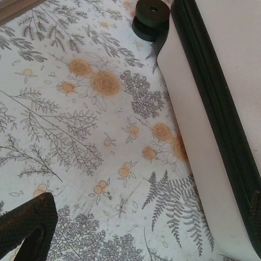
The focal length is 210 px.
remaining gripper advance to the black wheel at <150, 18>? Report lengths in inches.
11.9 inches

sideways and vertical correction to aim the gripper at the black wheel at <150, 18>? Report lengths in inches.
0.3 inches left / 3.2 inches up

